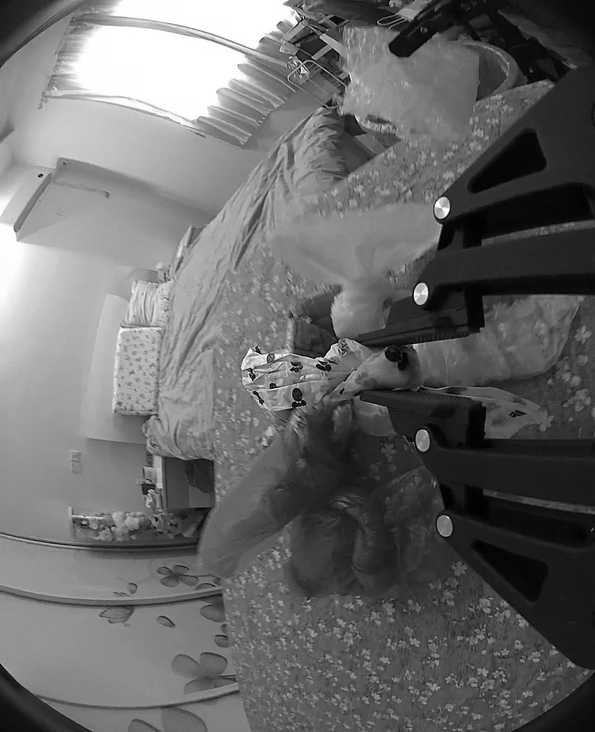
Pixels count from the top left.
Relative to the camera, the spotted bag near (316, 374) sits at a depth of 13.1 cm.
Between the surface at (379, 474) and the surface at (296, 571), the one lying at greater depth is the surface at (379, 474).
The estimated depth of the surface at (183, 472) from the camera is 177.2 cm.
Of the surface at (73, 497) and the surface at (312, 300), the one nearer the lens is the surface at (312, 300).
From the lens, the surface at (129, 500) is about 175.3 cm away.
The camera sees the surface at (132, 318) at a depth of 196.4 cm.
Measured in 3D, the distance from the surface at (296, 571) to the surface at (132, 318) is 230.4 cm.
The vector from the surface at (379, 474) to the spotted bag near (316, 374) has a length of 11.1 cm.
